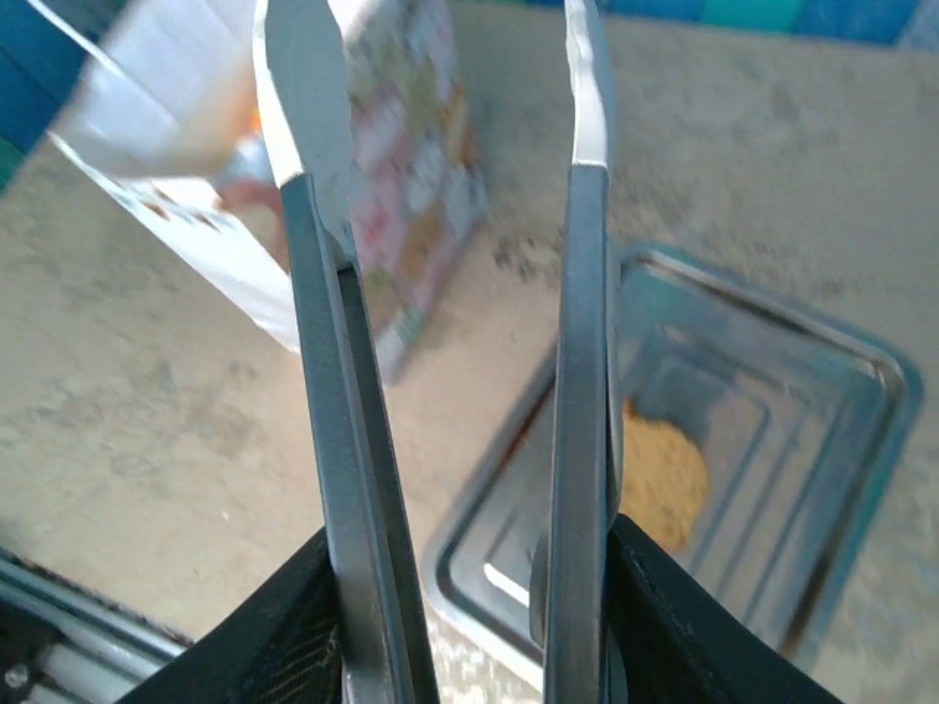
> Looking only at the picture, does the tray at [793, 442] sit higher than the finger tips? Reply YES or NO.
YES
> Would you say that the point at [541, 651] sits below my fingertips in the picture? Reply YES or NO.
YES
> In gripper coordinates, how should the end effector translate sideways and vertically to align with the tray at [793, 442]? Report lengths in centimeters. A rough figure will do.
24 centimeters right, then 19 centimeters down
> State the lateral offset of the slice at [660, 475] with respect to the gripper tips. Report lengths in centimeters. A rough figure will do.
13 centimeters right
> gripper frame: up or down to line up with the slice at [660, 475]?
down
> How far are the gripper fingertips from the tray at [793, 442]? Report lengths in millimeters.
419 millimeters
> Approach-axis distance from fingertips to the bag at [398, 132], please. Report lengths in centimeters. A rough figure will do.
30 centimeters
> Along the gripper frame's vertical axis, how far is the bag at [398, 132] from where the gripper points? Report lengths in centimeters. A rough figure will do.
3 centimeters up
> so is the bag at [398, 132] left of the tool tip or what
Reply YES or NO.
YES
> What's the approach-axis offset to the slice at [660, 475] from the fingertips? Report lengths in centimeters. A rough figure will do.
26 centimeters
